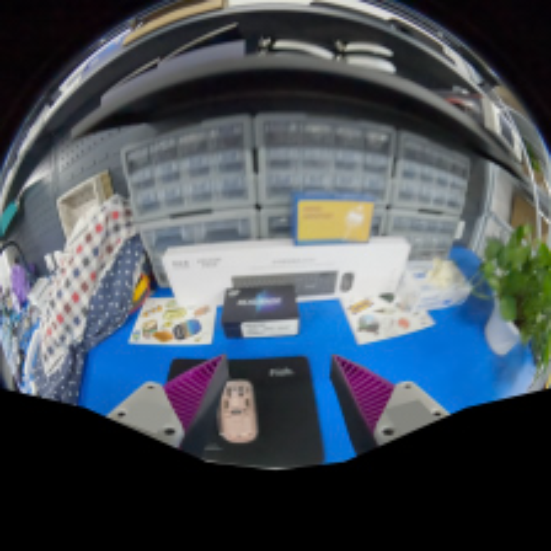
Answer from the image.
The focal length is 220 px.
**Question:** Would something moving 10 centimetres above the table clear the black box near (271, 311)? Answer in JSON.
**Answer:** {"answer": true}

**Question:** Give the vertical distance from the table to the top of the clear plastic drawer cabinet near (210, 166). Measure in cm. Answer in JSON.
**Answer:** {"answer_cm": 37.7}

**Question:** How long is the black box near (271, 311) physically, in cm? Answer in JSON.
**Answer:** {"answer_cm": 14.0}

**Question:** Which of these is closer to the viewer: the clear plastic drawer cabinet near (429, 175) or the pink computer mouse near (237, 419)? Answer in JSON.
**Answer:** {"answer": "pink computer mouse"}

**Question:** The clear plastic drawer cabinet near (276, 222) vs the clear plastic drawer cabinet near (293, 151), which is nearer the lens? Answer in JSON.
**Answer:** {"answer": "clear plastic drawer cabinet near (293, 151)"}

